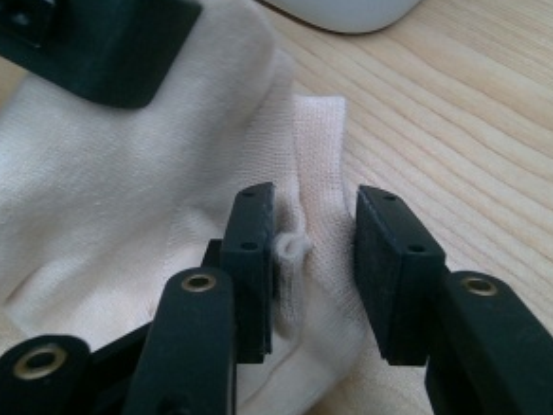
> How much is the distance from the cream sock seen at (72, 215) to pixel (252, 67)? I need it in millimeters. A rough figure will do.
46 millimeters
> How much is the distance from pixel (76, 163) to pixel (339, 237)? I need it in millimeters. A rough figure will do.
58 millimeters
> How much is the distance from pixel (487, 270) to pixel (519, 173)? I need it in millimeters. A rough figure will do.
38 millimeters
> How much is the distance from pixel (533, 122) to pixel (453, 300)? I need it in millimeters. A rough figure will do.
112 millimeters
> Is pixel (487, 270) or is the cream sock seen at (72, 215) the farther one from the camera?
pixel (487, 270)
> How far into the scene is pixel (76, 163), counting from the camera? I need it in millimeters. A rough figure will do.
75 millimeters
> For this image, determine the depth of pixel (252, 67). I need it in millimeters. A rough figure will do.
84 millimeters
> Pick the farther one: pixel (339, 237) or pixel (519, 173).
pixel (519, 173)
